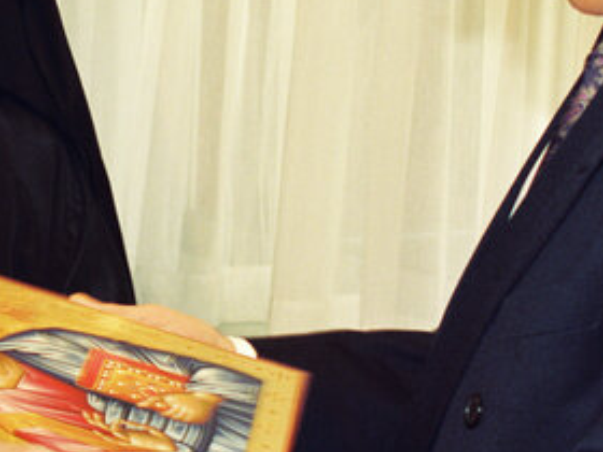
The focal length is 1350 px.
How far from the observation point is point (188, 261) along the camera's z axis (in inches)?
136

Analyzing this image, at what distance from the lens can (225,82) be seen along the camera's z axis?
3.34 metres

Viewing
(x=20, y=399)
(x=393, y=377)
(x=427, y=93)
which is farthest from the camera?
(x=427, y=93)

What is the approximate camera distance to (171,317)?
2.23 meters

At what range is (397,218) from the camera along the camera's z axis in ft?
10.3

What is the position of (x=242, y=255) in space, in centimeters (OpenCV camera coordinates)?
(-15, 7, 343)

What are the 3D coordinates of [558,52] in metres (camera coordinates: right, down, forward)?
(0.58, -0.39, 3.07)

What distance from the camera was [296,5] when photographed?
3.18 m

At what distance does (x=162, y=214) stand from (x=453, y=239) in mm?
754

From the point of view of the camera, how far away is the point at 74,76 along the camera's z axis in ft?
8.81

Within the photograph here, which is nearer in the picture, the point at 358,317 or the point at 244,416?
the point at 244,416

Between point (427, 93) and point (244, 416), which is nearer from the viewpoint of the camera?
point (244, 416)

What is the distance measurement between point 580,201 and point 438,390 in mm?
341

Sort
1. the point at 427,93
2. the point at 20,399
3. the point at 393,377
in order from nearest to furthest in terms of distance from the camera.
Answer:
the point at 20,399 < the point at 393,377 < the point at 427,93

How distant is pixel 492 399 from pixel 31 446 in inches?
21.3

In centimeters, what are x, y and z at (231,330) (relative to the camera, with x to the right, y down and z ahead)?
(-18, 27, 347)

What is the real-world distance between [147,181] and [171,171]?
8 cm

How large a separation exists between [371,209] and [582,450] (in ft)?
5.89

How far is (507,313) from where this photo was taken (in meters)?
1.64

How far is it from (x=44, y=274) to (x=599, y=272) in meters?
1.42

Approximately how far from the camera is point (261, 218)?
3420mm

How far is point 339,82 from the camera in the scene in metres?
3.14

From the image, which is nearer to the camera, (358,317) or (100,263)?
(100,263)
